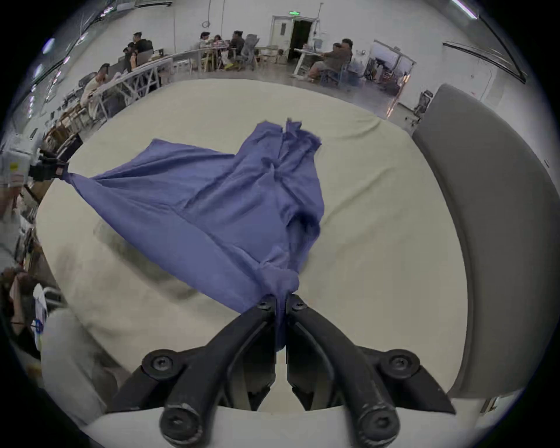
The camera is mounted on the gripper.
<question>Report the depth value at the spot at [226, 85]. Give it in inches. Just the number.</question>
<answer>29.4</answer>
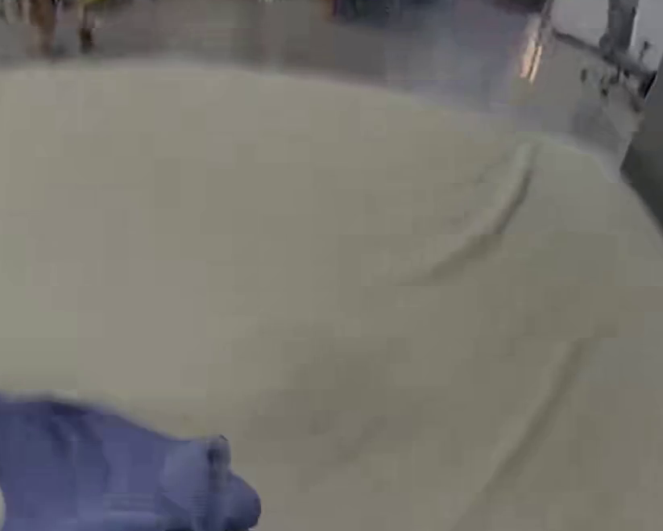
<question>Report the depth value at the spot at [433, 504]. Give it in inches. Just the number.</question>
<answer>14.0</answer>
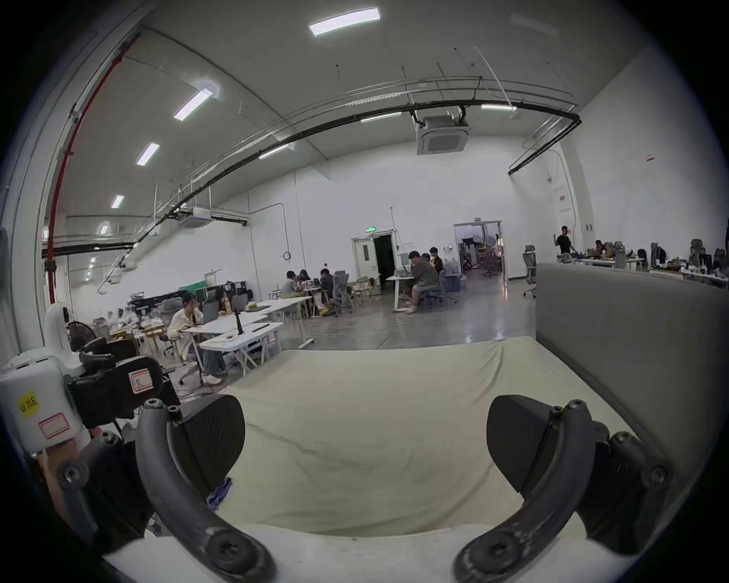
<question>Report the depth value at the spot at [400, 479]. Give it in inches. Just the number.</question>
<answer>18.5</answer>
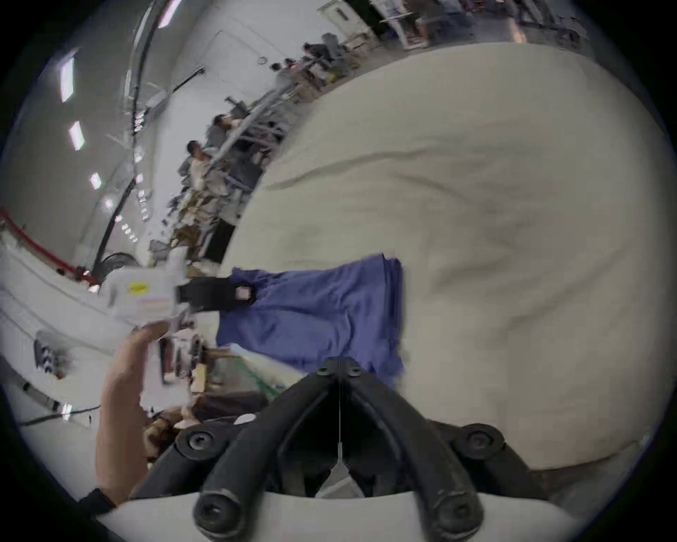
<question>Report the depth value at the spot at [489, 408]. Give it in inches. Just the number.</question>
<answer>5.9</answer>
